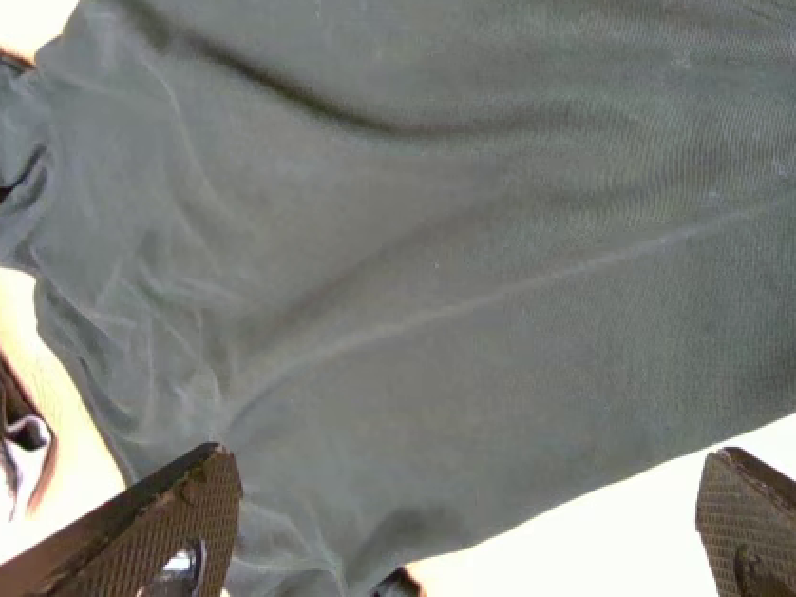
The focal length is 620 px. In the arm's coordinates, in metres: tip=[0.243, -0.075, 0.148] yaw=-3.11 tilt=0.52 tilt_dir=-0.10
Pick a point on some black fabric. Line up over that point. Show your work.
Black fabric: pixel (487, 196)
Where the gripper would land: (687, 213)
Offset right in the picture ≈ -0.083 m
Offset up in the picture ≈ -0.006 m (as if seen from straight overhead; perspective puts the point's pixel above the landing spot)
Picture right, in the arm's axes = (cos(yaw), sin(yaw)) = (cos(-3.11), sin(-3.11)) = (-1.000, -0.032)
Picture up, in the arm's axes = (-sin(yaw), cos(yaw)) = (0.032, -1.000)
Move = offset right × picture right + offset up × picture up = -0.083 × (-1.000, -0.032) + (-0.006) × (0.032, -1.000) = (0.083, 0.009) m
New position = tip + move = (0.243, -0.075) + (0.083, 0.009) = (0.326, -0.066) m
Length of the move = √(0.083² + 0.009²) = 0.083 m
Already lined up (within 0.02 m)? 0.083 ≥ 0.02, so no
